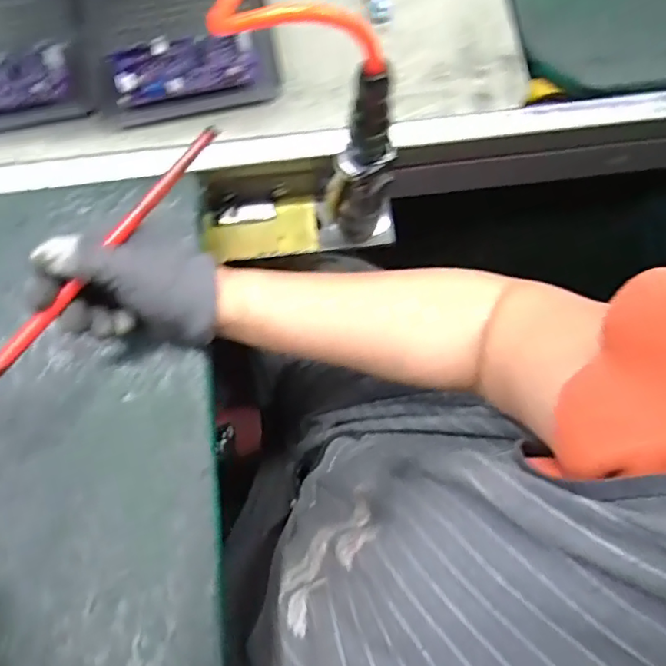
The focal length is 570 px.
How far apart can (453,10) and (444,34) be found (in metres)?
0.025

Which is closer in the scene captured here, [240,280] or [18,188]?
[240,280]

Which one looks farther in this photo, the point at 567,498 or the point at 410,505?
the point at 410,505

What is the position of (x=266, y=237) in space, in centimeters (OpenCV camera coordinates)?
(-6.1, -8.7, 49.8)

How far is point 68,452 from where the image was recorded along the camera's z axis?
1.290ft

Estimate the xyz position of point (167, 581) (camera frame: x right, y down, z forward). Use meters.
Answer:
(-0.109, 0.161, 0.386)

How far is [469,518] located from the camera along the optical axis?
0.883 feet

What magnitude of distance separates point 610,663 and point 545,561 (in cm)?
3.6

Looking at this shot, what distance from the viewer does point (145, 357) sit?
1.325 feet

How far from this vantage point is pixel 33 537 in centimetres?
38.3

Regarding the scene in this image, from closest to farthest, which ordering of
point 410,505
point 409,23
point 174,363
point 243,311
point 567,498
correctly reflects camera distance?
point 567,498 → point 410,505 → point 243,311 → point 174,363 → point 409,23

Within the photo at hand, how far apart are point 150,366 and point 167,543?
0.118 m

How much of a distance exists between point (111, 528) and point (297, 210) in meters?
0.289

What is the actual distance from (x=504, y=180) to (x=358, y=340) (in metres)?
0.263

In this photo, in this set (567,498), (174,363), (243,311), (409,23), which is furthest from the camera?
(409,23)

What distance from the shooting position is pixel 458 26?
45.8 centimetres

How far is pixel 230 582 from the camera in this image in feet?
2.153

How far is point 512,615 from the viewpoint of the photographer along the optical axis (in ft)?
0.739

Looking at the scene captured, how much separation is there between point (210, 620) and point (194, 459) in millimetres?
98

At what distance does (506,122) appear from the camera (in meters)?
0.444

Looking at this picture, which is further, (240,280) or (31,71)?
(31,71)

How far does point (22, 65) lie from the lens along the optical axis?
0.416 meters

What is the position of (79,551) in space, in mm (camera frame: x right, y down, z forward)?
(-169, 143, 384)
